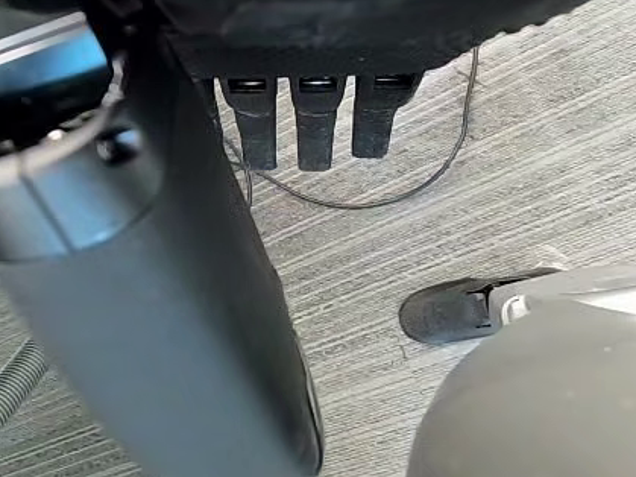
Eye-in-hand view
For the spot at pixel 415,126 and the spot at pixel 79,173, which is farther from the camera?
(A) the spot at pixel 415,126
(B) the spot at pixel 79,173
A
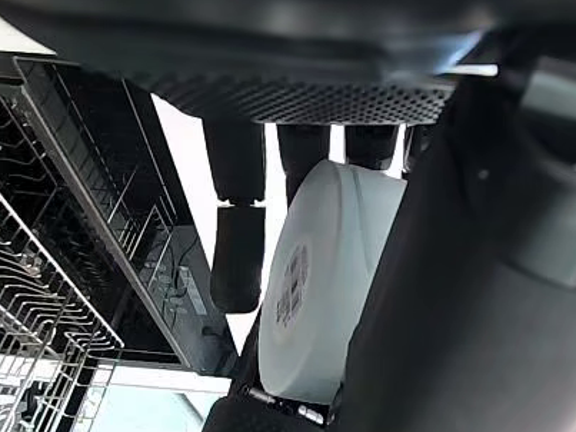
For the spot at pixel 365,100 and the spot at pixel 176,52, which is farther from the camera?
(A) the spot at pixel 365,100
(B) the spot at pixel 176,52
A
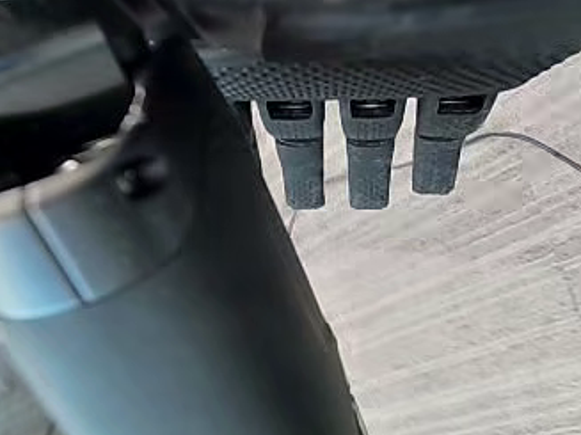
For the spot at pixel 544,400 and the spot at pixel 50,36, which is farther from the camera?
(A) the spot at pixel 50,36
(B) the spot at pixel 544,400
B
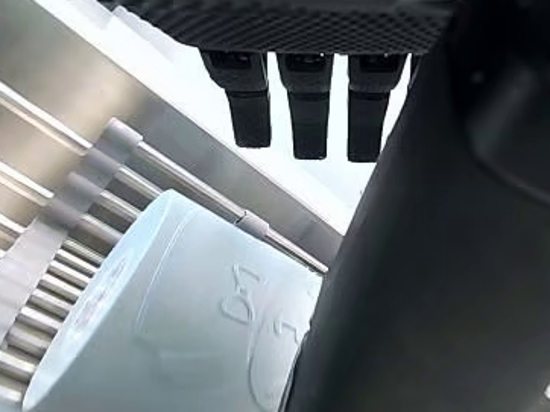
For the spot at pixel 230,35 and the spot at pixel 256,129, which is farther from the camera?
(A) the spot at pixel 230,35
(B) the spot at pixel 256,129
B
